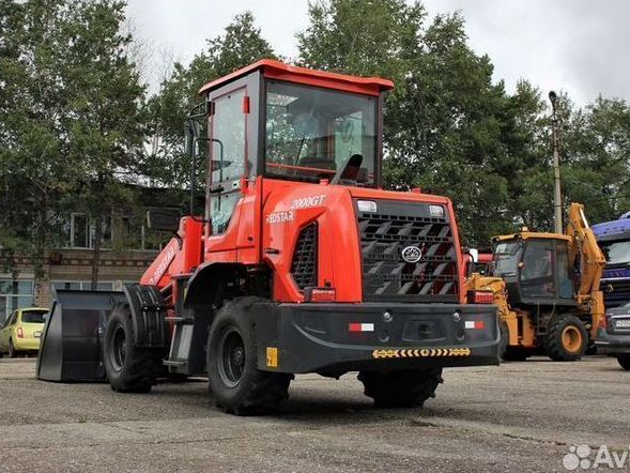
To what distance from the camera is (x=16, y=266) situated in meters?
37.4

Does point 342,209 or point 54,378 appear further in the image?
point 54,378

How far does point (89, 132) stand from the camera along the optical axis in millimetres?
31134

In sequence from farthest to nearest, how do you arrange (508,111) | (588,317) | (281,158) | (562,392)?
(508,111) > (588,317) > (562,392) > (281,158)

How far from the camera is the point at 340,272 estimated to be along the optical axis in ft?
26.1

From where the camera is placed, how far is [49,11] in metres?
34.0

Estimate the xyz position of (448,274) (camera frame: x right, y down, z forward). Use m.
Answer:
(1.38, 0.39, 8.65)

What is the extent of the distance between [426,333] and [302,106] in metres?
2.94

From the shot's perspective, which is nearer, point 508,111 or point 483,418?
point 483,418

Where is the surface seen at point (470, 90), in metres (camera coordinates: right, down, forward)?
(7.20, -6.78, 38.78)

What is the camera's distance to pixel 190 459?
6.09 m

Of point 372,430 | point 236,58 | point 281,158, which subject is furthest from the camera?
point 236,58

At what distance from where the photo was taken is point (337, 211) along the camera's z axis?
8.06m

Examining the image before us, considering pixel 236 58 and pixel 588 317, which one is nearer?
pixel 588 317

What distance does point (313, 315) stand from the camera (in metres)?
7.76

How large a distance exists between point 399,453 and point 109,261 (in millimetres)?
35411

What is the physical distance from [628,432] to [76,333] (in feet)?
26.5

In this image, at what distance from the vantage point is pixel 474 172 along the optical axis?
36.4m

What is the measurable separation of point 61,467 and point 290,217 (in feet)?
11.6

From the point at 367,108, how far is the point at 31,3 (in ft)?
91.7

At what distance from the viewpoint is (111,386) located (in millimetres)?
11350

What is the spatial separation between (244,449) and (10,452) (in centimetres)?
178

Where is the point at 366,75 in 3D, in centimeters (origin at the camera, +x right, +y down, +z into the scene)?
(210, -658, 3401)
